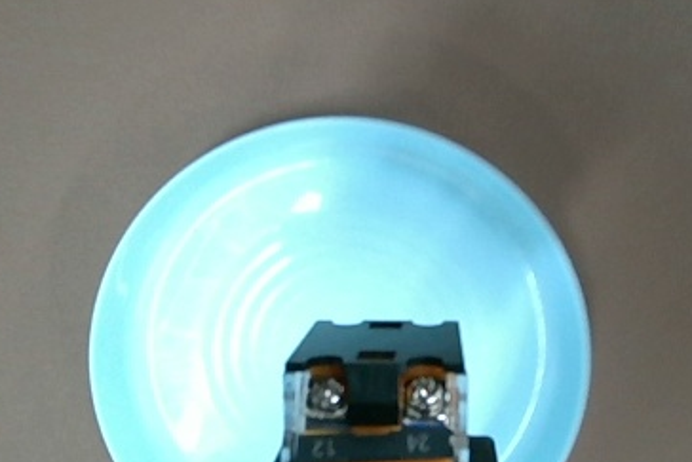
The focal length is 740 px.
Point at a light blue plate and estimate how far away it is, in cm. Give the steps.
Location: (348, 221)
Endpoints: (89, 335), (582, 301)
Span in the image = sqrt((582 - 89)**2 + (335 - 301)**2) = 494 px
Physical span ~ 18.3 cm
Distance from the camera = focal length * physical span / span in the image = 740 * 18.3 / 494 = 27.4 cm
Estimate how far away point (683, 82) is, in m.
0.284
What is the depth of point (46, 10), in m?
0.267
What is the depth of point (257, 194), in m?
0.270
